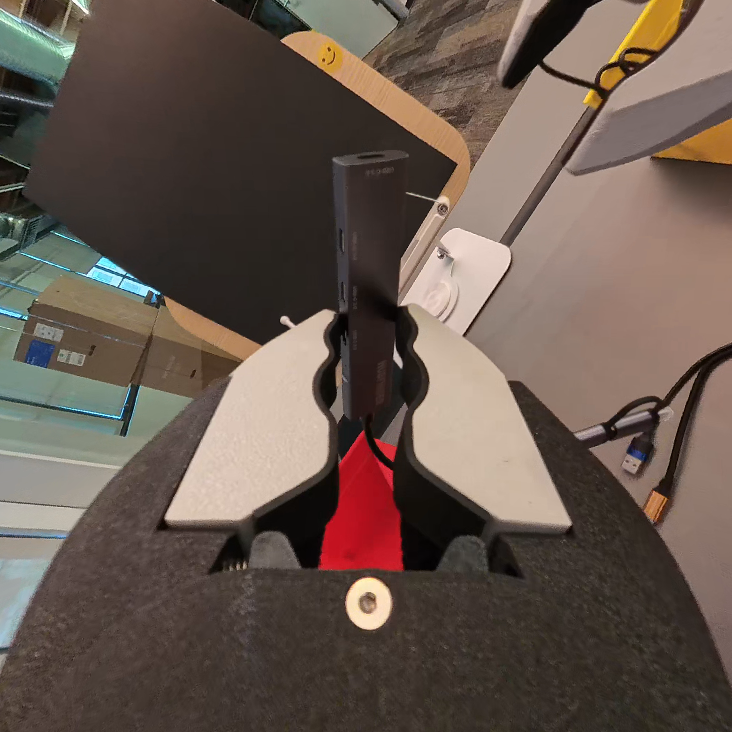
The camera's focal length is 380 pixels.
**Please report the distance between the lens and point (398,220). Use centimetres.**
11.0cm from the camera.

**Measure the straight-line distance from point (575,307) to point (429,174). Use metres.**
0.208m

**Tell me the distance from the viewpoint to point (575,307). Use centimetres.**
Looks like 38.8cm.

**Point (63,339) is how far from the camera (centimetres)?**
Around 272.5cm.

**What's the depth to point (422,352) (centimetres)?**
Maybe 10.4cm.

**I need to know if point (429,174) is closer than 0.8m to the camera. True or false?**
true

